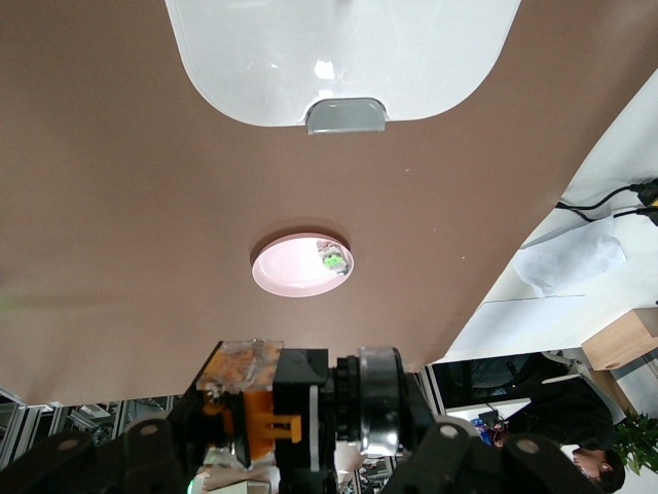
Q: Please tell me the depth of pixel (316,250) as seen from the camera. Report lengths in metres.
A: Close to 0.696 metres.
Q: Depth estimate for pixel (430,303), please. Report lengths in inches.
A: Its depth is about 36.9 inches.
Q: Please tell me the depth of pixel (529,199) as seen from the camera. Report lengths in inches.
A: 26.8 inches from the camera.
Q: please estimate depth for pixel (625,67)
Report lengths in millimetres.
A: The depth is 494 millimetres.
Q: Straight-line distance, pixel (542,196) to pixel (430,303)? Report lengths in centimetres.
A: About 36.2 centimetres.
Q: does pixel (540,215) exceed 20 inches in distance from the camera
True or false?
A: true
